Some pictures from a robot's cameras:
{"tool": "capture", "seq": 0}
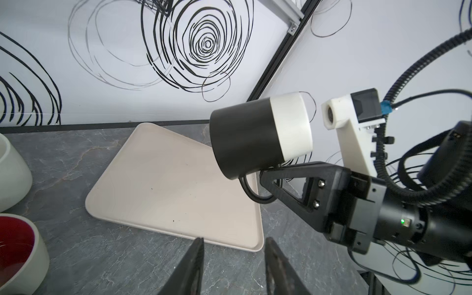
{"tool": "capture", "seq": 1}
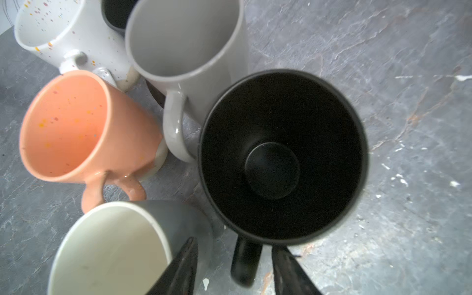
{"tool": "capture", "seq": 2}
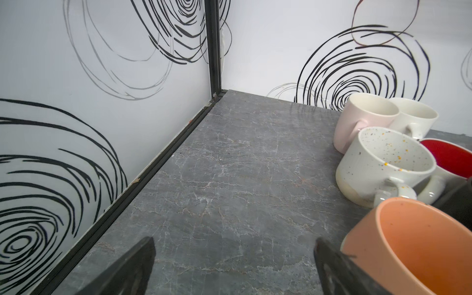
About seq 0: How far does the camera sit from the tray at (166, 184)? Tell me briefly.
39.1 cm from the camera.
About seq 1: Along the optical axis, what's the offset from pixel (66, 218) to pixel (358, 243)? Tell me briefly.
Just about -6.9 cm.
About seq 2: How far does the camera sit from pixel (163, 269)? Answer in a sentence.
I'd estimate 20.4 cm.
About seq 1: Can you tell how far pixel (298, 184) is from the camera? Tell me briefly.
15.3 cm, roughly.
